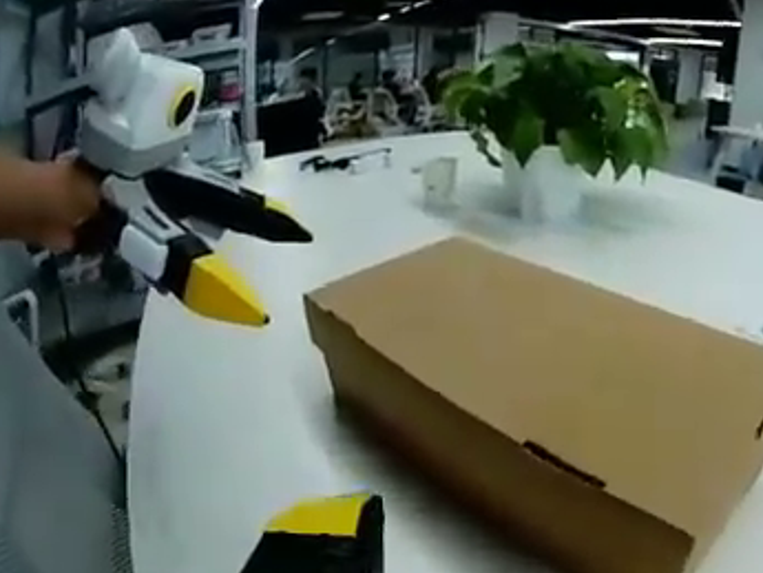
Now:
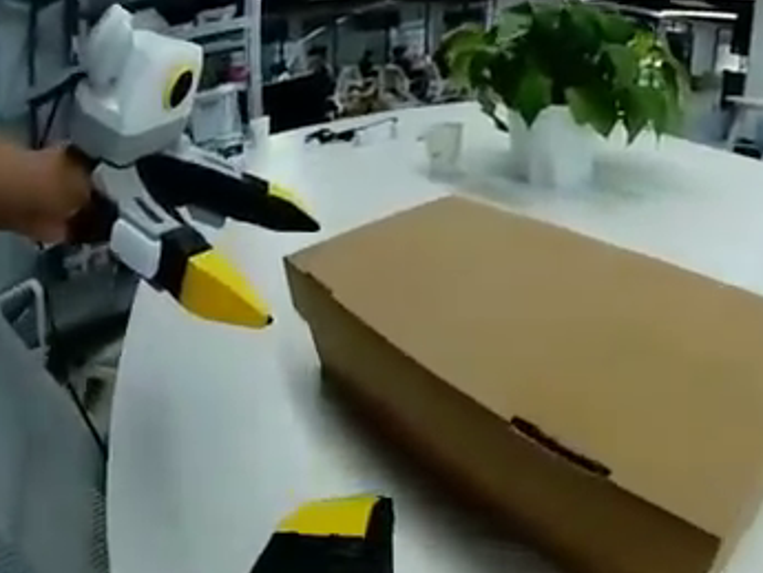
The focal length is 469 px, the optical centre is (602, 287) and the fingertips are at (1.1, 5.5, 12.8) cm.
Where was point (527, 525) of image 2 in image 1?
[526, 530]
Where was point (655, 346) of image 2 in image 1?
[640, 379]
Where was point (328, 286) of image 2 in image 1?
[349, 323]
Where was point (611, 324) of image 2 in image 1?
[602, 360]
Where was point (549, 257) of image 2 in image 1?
[547, 299]
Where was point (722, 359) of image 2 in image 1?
[696, 391]
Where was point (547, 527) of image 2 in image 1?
[544, 531]
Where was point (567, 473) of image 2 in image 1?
[566, 485]
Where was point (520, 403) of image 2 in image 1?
[527, 426]
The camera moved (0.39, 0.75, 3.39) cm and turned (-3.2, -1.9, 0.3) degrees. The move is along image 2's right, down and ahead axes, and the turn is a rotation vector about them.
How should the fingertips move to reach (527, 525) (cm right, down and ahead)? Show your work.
In image 1: (526, 530)
Lens distortion: too large to triangulate
Estimated depth ≈ 18.6 cm
Right of the camera ≈ -3.3 cm
Down from the camera ≈ 10.5 cm
From the fingertips = (right, down, depth) − fingertips = (-3.3, 10.5, 18.6) − (1.1, 5.5, 12.8) = (-4.4, 5.0, 5.8) cm
If I closed now, would that point be between the fingertips? no
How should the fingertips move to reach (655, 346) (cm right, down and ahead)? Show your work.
In image 1: (640, 379)
Lens distortion: small
Corrected for the turn = (640, 379) rotated by (3.2, 1.9, -0.3) degrees = (656, 352)
Disparity in y = 352 − 346 = 6 px, too small to triangulate
Estimated depth ≈ 19.9 cm
Right of the camera = (x − centre x) × depth / focal length = (655 − 602) × 19.9 / 469 = 2.2 cm
Down from the camera = (y − centre y) × depth / focal length = (346 − 287) × 19.9 / 469 = 2.5 cm
From the fingertips = (right, down, depth) − fingertips = (2.2, 2.5, 19.9) − (1.1, 5.5, 12.8) = (1.1, -3.0, 7.1) cm
If I closed now, would that point be between the fingertips? no
